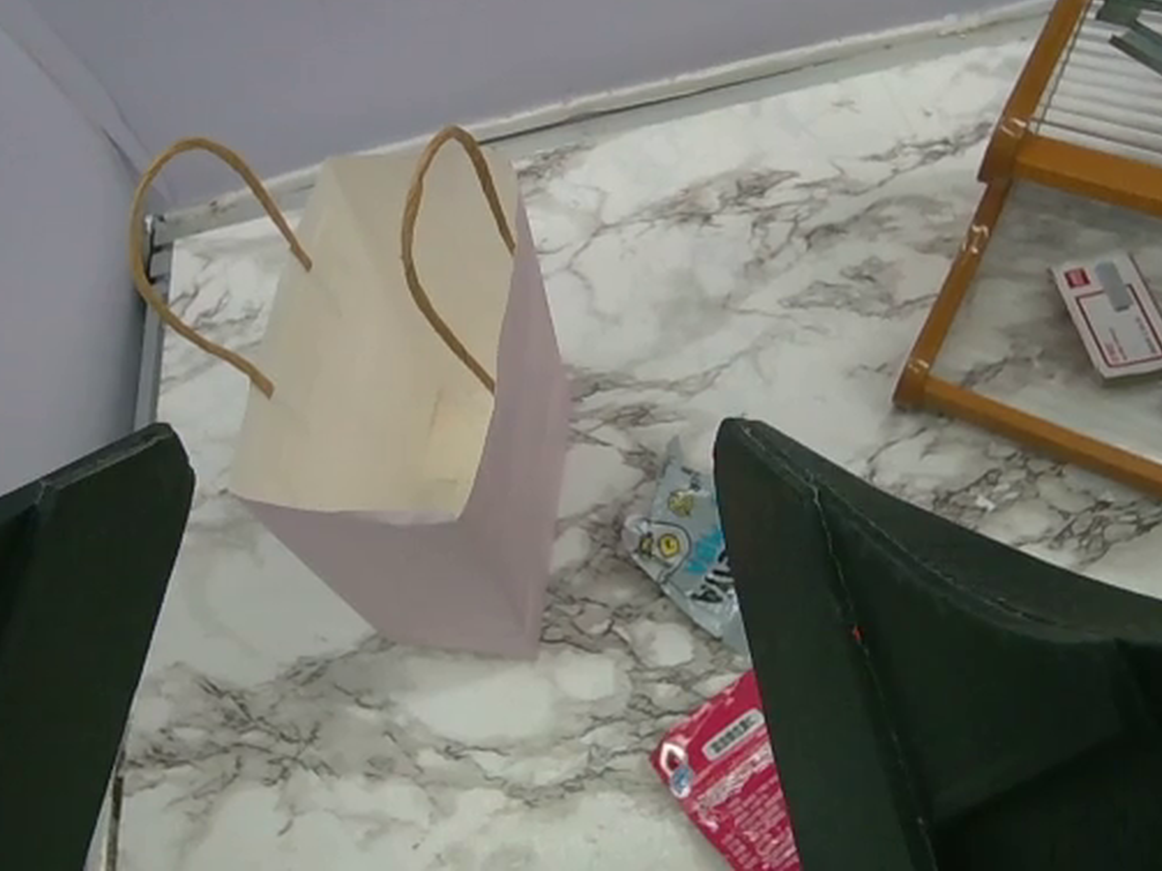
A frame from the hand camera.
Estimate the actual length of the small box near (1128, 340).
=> 6.7 cm
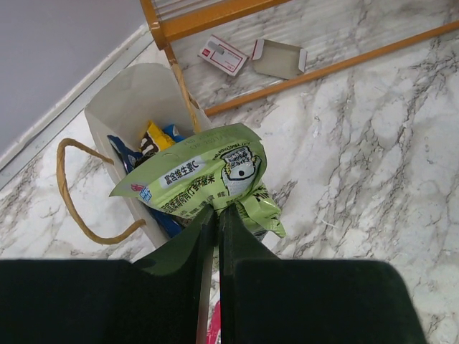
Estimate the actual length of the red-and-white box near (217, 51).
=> 6.5 cm
